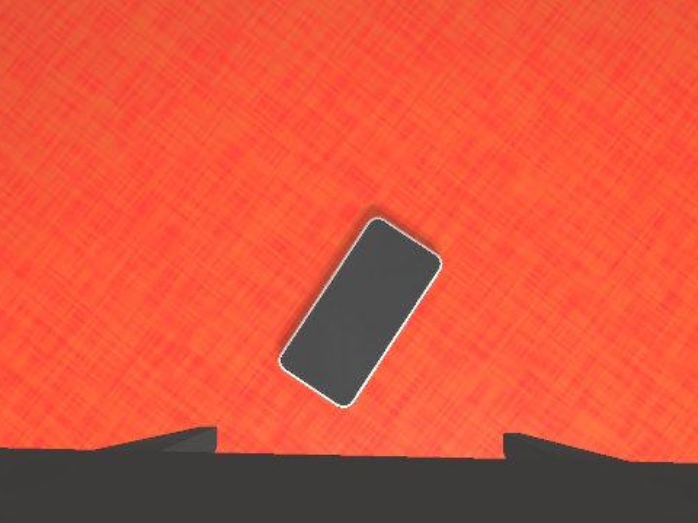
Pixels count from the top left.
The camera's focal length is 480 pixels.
camera range to the phone near (359, 313): 40.2 cm
camera range to the spot at (298, 451): 40.7 cm
camera range to the spot at (399, 25): 41.6 cm
camera range to the spot at (594, 233): 41.1 cm
camera range to the spot at (436, 211): 41.2 cm
camera range to the spot at (444, 170): 41.3 cm
